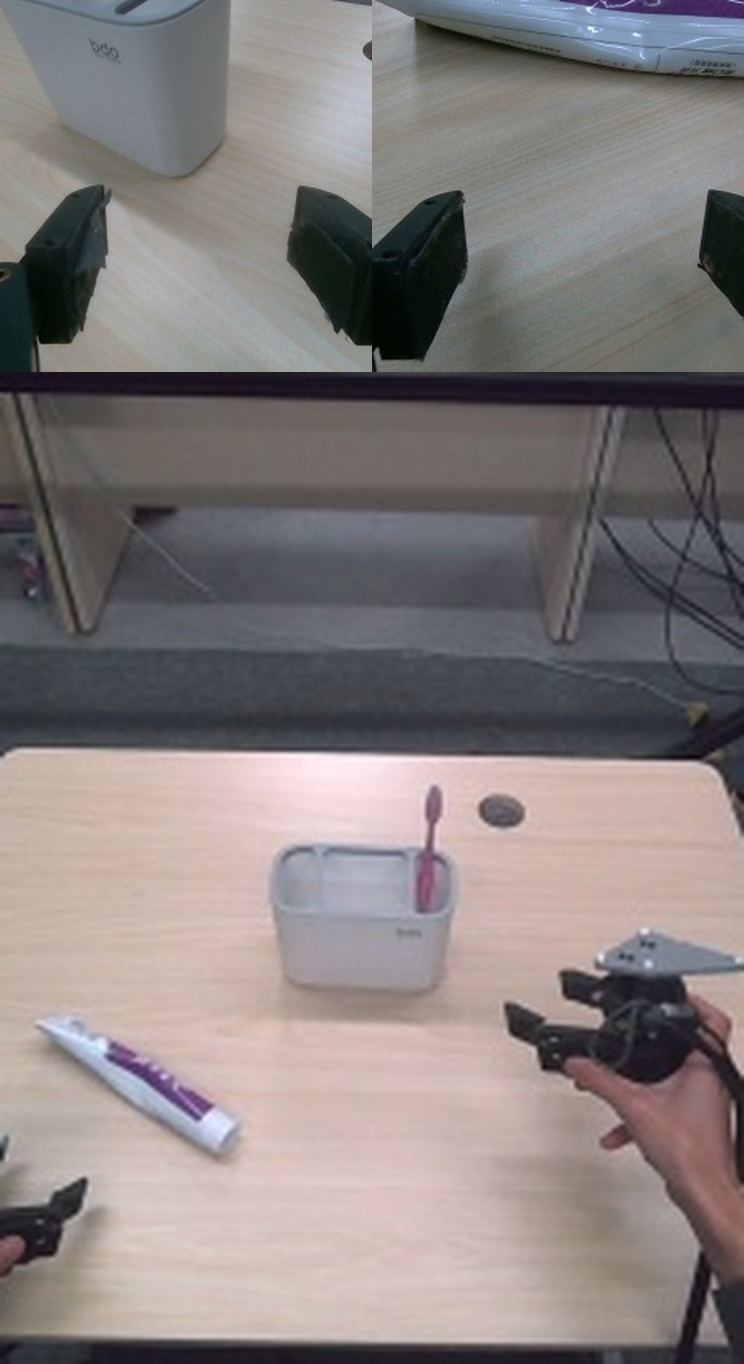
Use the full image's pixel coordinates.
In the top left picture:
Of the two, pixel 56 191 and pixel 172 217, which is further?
pixel 56 191

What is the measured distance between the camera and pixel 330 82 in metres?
0.29

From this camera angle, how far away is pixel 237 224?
21.3cm

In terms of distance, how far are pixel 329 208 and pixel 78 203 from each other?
0.212 feet

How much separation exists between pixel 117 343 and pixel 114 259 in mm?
49

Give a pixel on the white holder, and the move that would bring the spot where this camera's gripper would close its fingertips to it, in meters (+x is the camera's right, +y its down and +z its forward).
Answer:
[137, 79], offset (-0.028, -0.064, 0.063)

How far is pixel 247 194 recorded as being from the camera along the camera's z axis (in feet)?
0.74

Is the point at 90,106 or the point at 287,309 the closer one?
the point at 287,309

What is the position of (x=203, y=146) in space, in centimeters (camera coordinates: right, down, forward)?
(1.2, -2.7, 22.8)

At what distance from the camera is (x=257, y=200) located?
22.3cm

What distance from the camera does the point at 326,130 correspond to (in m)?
0.26

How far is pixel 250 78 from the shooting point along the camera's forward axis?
1.007 ft

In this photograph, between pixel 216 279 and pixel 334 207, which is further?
pixel 216 279

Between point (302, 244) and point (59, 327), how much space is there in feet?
0.22

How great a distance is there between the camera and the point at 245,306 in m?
0.18

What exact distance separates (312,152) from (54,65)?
18.7 centimetres

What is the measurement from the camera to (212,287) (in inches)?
7.46

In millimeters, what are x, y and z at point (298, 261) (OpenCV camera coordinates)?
(33, 22, 100)
